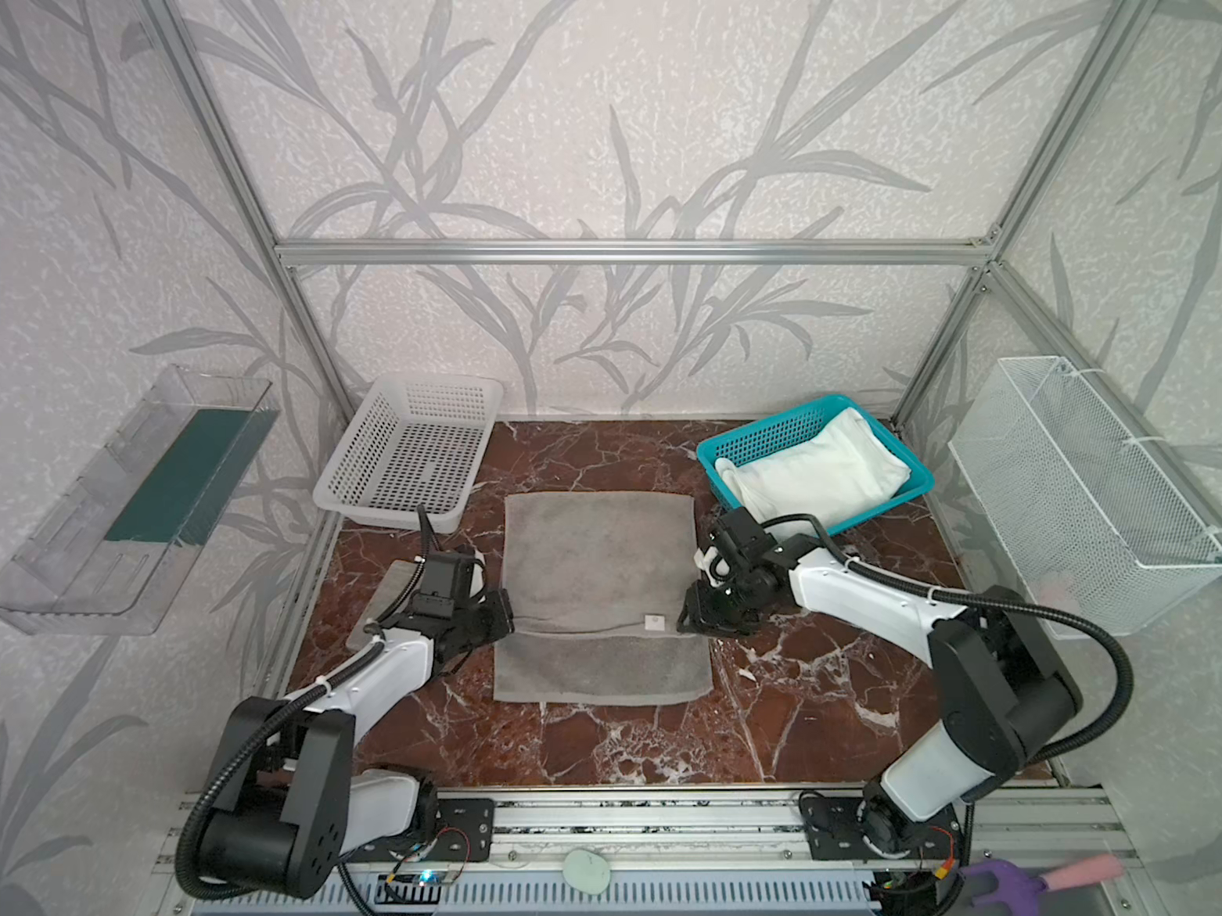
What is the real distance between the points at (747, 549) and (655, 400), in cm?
59.2
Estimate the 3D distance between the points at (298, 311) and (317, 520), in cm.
40.2
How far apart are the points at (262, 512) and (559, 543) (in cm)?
50.7
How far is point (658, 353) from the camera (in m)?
1.169
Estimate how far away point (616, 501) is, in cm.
109.3
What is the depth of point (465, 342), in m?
1.141
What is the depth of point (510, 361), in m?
1.182
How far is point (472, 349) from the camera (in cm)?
115.7
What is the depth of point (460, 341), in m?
1.141
